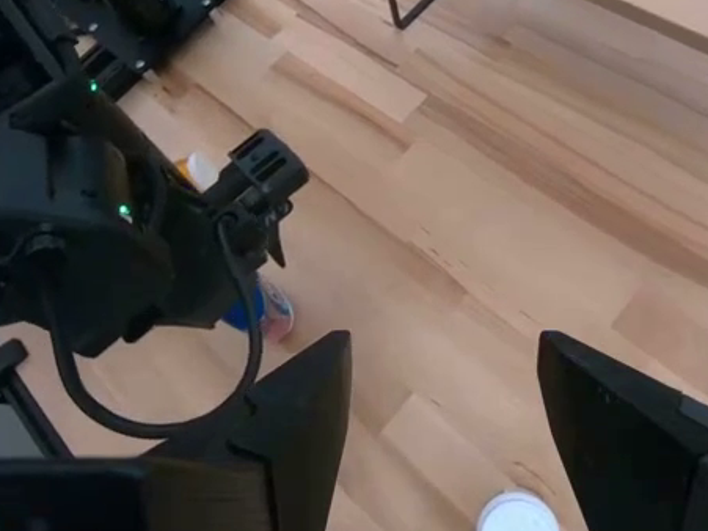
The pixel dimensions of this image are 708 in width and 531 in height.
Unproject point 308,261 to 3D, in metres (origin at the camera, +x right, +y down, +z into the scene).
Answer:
(-0.041, -0.003, 0.478)

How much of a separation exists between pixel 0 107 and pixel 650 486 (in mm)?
245

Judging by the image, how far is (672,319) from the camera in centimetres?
37.1

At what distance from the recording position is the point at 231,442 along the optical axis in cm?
6.2

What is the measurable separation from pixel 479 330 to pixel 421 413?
8.1 cm

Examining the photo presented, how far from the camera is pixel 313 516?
79 mm

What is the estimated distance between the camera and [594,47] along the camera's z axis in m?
0.48

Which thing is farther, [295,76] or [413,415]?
[295,76]

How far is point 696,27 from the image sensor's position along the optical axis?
0.29 metres

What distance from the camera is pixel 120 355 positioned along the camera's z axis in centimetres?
49.7

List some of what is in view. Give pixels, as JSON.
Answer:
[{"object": "white cap", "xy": [515, 522]}]

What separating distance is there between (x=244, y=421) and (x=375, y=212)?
41.6 cm

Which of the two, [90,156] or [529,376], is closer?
[90,156]

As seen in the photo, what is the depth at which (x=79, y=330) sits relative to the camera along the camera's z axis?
8.63 inches

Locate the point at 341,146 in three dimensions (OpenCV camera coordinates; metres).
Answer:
(-0.012, -0.119, 0.514)

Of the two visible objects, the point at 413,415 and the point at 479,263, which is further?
the point at 479,263

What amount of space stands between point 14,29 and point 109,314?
0.12 meters

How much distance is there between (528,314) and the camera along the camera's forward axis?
0.40 metres
